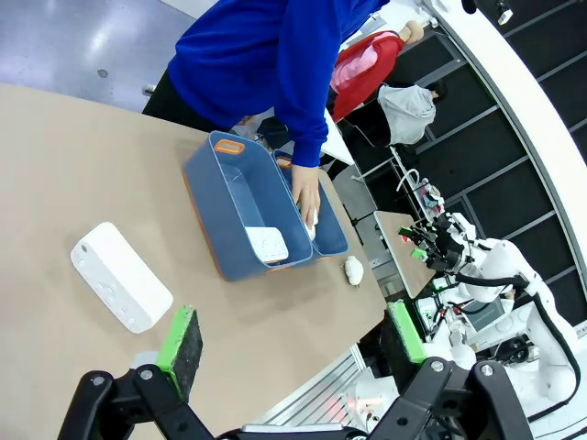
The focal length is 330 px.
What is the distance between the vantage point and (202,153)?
574 millimetres

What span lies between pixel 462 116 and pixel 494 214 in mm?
1479

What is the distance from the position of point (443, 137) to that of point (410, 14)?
6.155 feet

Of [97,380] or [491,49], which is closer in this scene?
[97,380]

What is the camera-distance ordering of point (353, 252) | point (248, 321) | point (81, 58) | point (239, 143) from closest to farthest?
point (248, 321) < point (239, 143) < point (353, 252) < point (81, 58)

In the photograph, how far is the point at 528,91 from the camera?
346.9cm

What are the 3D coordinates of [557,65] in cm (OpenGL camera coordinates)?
(363.4, 219.6, -313.7)

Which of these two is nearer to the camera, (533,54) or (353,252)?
(353,252)

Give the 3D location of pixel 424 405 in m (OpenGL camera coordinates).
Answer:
(0.036, -0.049, -0.077)

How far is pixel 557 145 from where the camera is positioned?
3.354 m

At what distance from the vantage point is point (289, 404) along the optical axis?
74.4 cm

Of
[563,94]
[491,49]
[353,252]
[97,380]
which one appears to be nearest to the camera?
[97,380]

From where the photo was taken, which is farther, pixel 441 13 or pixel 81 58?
pixel 441 13

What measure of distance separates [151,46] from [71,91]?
0.974 metres

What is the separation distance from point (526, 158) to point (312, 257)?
4.507 metres

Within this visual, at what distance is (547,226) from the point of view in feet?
12.063

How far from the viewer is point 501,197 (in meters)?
4.034

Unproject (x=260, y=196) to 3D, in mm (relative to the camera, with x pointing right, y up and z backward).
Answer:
(-75, 64, -745)

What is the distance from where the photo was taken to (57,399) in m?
0.262

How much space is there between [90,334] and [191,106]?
626mm

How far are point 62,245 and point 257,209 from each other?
0.453 meters

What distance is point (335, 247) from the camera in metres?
0.871

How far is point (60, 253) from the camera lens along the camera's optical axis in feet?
1.145
